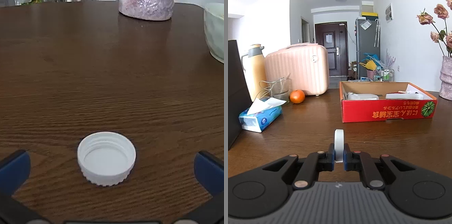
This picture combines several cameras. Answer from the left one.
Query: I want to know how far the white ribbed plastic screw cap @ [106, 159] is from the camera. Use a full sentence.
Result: The white ribbed plastic screw cap @ [106, 159] appears at a camera distance of 0.170 m.
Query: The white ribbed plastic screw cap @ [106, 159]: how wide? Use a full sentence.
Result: The white ribbed plastic screw cap @ [106, 159] has a width of 0.040 m.
